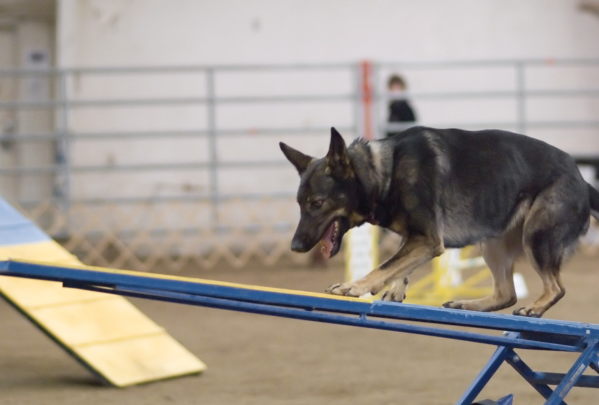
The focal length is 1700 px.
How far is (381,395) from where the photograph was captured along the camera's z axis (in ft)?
28.5

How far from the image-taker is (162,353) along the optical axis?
382 inches

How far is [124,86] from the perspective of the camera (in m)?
20.0

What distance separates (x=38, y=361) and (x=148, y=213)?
9788 millimetres

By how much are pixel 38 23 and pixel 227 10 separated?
2687 mm

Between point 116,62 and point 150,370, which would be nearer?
point 150,370

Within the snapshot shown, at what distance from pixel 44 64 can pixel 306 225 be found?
16.6 meters

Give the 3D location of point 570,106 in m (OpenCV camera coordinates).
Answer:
(3.35, -1.19, 20.99)

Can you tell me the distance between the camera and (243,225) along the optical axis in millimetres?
19588

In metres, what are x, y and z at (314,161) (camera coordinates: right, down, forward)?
(0.05, -0.13, 5.55)

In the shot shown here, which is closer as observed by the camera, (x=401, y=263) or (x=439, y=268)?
(x=401, y=263)

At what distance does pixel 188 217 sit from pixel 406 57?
10.9 ft

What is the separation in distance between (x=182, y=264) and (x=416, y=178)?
13426mm

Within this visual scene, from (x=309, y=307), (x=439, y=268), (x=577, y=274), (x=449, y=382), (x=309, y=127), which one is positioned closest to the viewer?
(x=309, y=307)

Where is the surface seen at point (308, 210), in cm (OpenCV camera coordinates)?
(3, 3, 527)

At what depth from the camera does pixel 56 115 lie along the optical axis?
2006 cm

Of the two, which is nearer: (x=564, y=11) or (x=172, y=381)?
(x=172, y=381)

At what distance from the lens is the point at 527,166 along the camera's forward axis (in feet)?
18.2

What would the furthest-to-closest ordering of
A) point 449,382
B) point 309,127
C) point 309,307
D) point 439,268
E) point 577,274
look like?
point 309,127, point 577,274, point 439,268, point 449,382, point 309,307

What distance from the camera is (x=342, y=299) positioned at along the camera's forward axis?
4.69 metres

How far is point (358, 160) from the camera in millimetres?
5448

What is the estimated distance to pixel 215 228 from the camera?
60.9 feet

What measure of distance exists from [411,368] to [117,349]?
67.0 inches
